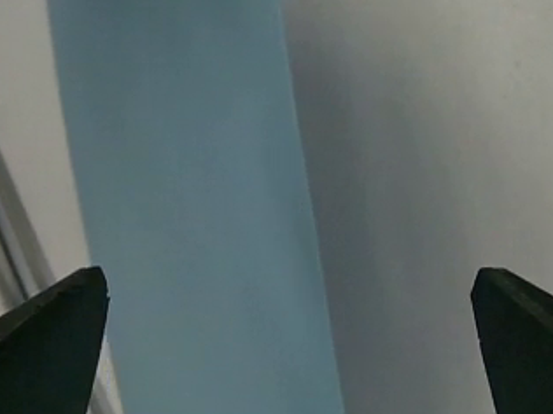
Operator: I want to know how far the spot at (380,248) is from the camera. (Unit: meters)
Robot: 0.353m
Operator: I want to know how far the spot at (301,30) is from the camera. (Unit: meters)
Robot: 0.377m
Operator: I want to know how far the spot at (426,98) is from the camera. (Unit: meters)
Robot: 0.347m
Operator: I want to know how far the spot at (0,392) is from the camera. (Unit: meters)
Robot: 0.099m
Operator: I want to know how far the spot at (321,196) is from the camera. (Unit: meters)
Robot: 0.368m
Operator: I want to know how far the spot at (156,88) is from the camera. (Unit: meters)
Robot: 0.289m
